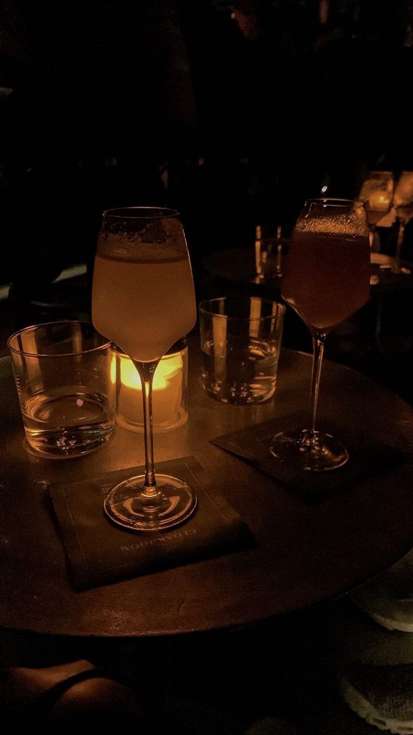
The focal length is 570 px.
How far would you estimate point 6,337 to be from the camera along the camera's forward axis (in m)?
3.12

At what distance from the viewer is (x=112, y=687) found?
1.51 ft

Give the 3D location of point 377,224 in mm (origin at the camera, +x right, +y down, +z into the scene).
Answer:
(689, -575, 2303)

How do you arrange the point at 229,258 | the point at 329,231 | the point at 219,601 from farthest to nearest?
1. the point at 229,258
2. the point at 329,231
3. the point at 219,601

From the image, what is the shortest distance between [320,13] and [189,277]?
2.82 m

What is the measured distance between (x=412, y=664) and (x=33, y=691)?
39.7 inches

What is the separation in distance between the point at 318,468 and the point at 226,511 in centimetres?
15

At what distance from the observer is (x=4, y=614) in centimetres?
47

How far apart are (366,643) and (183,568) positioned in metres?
0.94

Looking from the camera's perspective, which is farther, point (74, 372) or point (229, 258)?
point (229, 258)

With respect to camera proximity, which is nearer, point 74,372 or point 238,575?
point 238,575

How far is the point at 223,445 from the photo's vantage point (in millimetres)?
751

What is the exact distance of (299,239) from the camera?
0.75 meters

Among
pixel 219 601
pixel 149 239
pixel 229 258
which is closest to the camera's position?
pixel 219 601

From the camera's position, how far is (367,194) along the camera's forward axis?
1.89 metres

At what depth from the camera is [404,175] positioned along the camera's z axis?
6.46 feet

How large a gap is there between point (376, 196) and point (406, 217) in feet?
0.81

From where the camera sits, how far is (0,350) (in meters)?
2.99

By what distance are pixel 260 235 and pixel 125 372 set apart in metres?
1.25

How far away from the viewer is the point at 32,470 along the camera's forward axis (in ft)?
2.27

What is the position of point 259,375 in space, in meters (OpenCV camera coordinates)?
(0.08, 0.01, 0.90)

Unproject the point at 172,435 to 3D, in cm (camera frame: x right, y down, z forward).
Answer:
(-5, 9, 79)

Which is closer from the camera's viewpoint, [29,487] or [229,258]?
[29,487]
